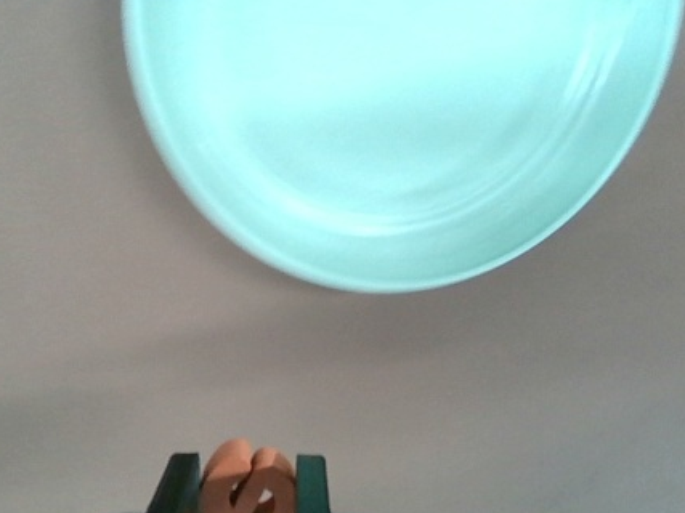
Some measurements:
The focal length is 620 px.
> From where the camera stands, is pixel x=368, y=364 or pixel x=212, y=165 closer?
Pixel x=212, y=165.
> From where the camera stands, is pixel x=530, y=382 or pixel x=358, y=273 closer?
Pixel x=358, y=273.
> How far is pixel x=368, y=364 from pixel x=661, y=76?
167 millimeters.
